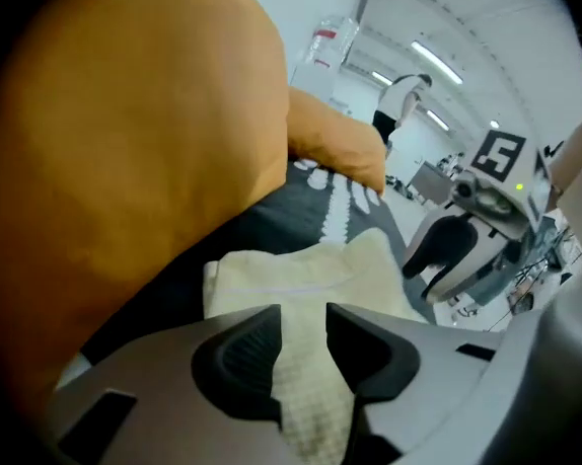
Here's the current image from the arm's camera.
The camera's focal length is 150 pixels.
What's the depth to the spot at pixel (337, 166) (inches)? Somewhere near 18.4 inches.
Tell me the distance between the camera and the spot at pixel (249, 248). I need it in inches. 7.7 inches.
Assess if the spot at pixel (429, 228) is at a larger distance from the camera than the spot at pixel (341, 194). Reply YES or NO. NO
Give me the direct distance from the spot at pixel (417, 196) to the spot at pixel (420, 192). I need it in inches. My estimate is 4.3 inches.
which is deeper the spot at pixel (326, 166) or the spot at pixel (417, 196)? The spot at pixel (417, 196) is further away.
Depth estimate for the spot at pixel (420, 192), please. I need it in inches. Maybe 100.1 inches.
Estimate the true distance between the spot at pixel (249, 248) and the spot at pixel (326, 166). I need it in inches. 16.2 inches or so.
